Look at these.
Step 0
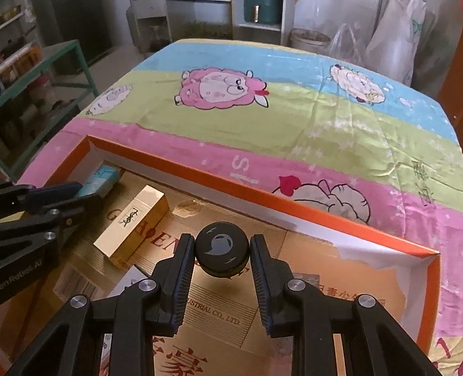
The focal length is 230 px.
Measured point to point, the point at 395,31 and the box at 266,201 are 48 inches apart.
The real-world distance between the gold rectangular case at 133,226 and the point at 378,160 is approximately 9 inches.
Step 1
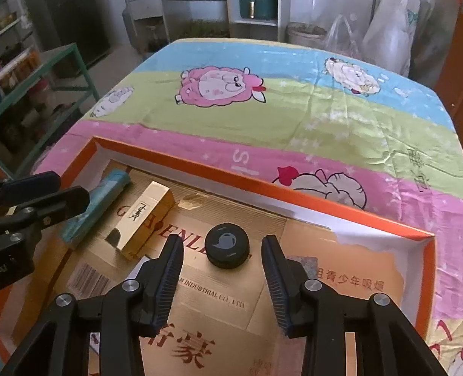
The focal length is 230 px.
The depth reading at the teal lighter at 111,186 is 7 inches.
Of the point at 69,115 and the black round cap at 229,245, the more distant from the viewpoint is the point at 69,115.
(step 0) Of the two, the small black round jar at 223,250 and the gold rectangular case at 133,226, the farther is the gold rectangular case.
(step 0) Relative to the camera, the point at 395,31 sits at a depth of 28 inches.
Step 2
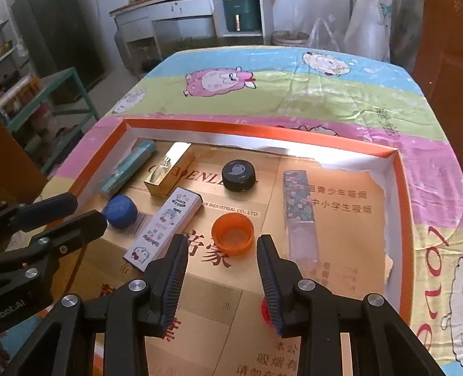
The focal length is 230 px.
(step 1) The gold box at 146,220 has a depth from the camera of 6 inches.
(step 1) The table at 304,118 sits 9 inches from the camera.
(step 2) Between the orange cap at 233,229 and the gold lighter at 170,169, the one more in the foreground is the orange cap.
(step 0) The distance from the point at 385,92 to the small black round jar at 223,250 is 13 inches.
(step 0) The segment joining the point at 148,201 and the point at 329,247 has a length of 5 inches.
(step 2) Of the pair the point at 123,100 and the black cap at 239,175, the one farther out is the point at 123,100.
